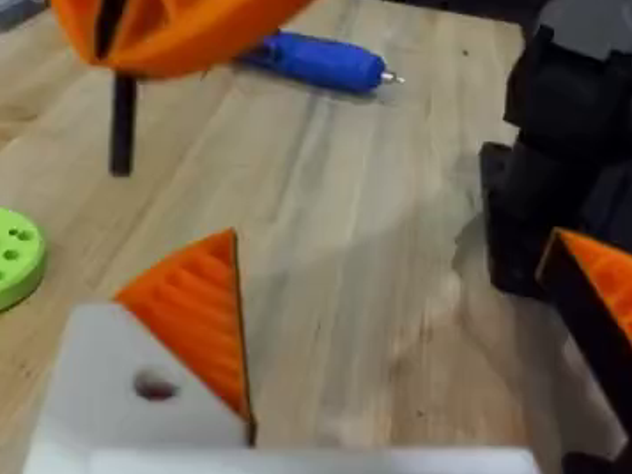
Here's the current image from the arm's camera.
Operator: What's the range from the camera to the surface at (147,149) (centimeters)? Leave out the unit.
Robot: 51.8
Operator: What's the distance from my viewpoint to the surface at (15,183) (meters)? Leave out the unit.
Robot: 0.452
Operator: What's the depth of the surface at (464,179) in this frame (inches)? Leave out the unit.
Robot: 22.1
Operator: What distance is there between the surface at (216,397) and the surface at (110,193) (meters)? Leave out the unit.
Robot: 0.362
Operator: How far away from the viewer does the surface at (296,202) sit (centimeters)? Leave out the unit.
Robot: 49.3
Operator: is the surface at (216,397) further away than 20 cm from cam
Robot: no
